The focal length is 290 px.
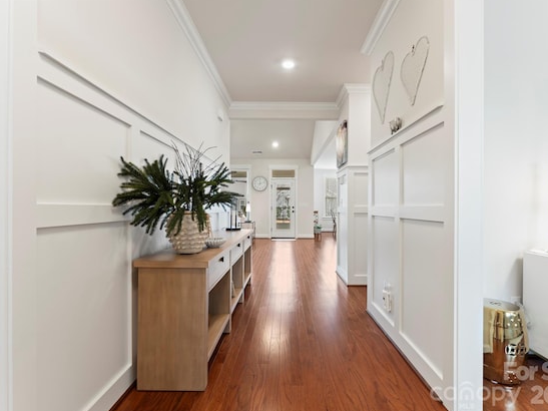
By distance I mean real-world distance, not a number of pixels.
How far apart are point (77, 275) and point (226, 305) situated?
1.24 m

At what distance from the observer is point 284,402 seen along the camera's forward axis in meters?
1.42

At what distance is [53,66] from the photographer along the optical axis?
1036 millimetres

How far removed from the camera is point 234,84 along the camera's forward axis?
369 centimetres

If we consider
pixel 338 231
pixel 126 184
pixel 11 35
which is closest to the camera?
pixel 11 35

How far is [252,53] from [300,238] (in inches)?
258

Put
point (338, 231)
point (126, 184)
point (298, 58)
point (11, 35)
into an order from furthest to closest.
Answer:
point (338, 231) > point (298, 58) > point (126, 184) > point (11, 35)

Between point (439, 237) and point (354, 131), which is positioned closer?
point (439, 237)

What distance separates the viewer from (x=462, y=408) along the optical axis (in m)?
1.30

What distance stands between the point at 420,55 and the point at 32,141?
1923mm

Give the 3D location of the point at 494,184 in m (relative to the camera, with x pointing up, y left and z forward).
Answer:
(0.14, -1.49, 1.88)

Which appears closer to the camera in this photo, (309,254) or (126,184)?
(126,184)

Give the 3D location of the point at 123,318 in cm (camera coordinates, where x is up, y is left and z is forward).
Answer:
(-58, 76, 151)

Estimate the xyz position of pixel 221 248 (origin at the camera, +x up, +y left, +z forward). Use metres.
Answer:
(-0.29, 0.35, 1.97)

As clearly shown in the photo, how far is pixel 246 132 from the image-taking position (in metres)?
7.34

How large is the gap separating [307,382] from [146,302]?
971 mm

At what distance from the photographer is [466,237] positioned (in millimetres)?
1306

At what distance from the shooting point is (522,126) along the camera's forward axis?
187 cm

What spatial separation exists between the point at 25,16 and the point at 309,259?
4996 millimetres

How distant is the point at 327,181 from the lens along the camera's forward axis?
10651 mm

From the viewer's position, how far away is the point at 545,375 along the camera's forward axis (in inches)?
63.5

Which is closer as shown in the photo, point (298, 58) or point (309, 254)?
point (298, 58)

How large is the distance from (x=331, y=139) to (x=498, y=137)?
173 inches
